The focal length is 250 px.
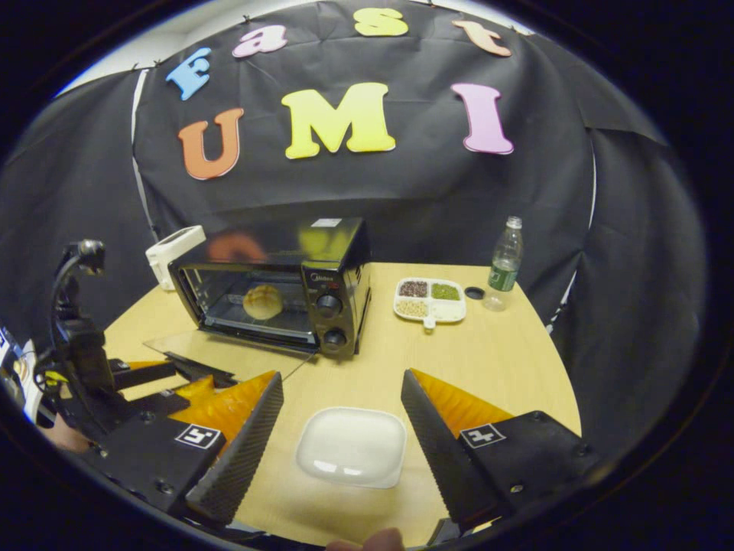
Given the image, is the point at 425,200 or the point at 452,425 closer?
the point at 452,425

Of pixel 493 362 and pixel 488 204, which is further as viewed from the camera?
pixel 488 204

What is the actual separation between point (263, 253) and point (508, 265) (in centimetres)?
44.3

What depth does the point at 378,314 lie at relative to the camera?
1.634 feet

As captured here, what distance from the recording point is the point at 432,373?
0.355 metres

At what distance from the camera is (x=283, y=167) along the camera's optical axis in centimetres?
71.3

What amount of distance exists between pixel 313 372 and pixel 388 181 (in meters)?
0.623

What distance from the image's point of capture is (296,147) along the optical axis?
0.680 m

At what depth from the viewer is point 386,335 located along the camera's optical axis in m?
0.444

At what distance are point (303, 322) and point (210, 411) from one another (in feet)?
1.126

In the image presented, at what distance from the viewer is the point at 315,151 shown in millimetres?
686

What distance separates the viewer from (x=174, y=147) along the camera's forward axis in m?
0.626

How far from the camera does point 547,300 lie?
0.797m

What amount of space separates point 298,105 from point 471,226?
0.727 meters

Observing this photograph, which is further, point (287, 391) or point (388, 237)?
point (388, 237)

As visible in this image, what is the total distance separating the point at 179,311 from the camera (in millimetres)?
513

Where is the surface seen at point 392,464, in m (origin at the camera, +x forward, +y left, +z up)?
(0.215, -0.041, -0.261)

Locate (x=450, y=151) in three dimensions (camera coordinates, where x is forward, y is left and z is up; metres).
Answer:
(0.628, -0.264, 0.422)

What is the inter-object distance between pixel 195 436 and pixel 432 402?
0.107m

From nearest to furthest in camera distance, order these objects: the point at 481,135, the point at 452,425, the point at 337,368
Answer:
1. the point at 452,425
2. the point at 337,368
3. the point at 481,135

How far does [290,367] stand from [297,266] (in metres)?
0.211

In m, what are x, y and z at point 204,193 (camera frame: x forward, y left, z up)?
(0.744, 0.613, 0.368)

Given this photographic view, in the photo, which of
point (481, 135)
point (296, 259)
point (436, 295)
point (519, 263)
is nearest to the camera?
point (296, 259)
